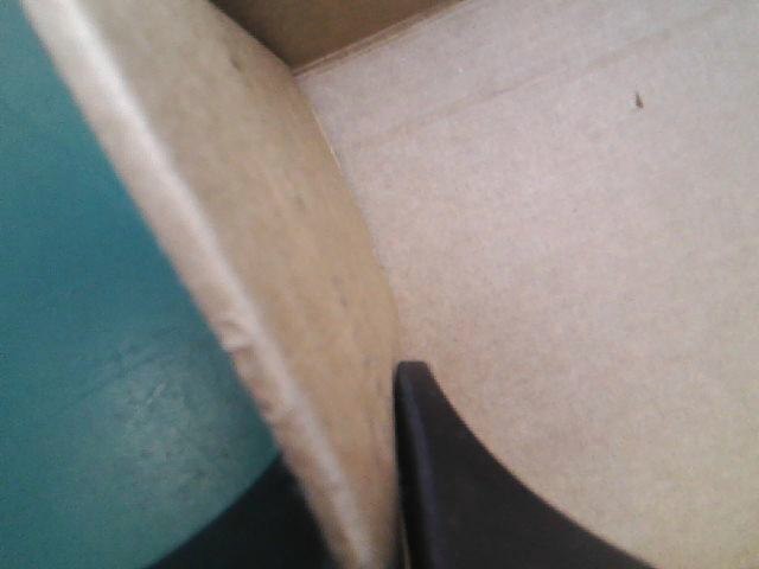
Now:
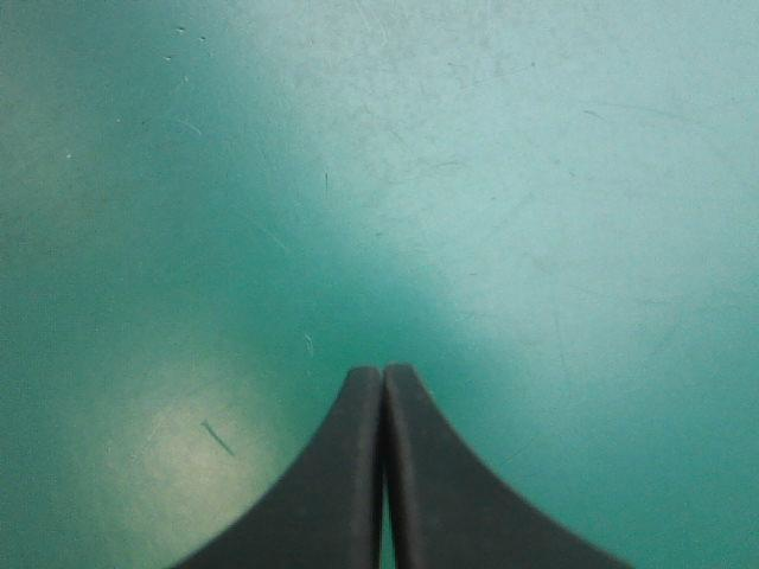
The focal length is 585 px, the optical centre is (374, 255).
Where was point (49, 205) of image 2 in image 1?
out of view
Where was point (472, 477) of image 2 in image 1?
on the gripper
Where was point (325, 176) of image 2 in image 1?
out of view
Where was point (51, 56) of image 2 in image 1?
out of view
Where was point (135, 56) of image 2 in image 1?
out of view
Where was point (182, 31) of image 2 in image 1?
out of view
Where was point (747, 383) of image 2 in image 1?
out of view
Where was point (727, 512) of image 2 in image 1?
out of view
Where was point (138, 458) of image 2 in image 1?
out of view
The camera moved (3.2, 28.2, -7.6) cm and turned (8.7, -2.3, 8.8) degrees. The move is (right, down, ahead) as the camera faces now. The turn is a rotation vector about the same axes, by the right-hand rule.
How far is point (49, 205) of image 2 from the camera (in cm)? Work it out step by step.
Match in image 1: out of view, so can't triangulate
Estimated depth ≈ 24.7 cm
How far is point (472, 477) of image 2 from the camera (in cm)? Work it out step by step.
Match in image 1: it moves with the camera, so can't triangulate
Estimated depth ≈ 7.6 cm
